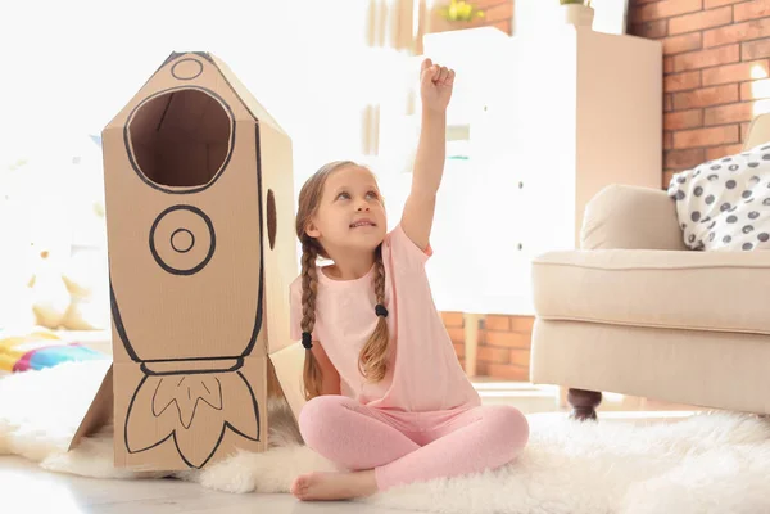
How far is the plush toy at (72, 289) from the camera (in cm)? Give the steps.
Endpoints: (70, 251), (70, 330)
True span ≈ 27.2 cm
Apparent span = 330 − 251 = 79 px
Focal length ≈ 900 px
Distance = focal length × true span ÷ apparent span = 900 × 27.2 ÷ 79 = 309.9 cm
